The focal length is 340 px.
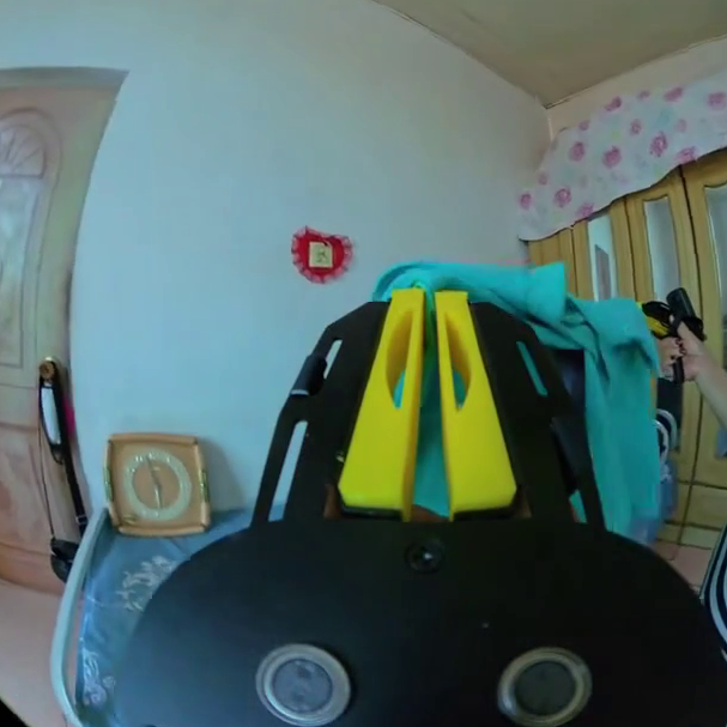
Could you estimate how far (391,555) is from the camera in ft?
0.178

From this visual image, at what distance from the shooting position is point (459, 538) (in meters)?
0.054

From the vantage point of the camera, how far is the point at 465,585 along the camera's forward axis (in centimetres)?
4.8

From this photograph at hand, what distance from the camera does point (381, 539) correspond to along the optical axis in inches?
2.22
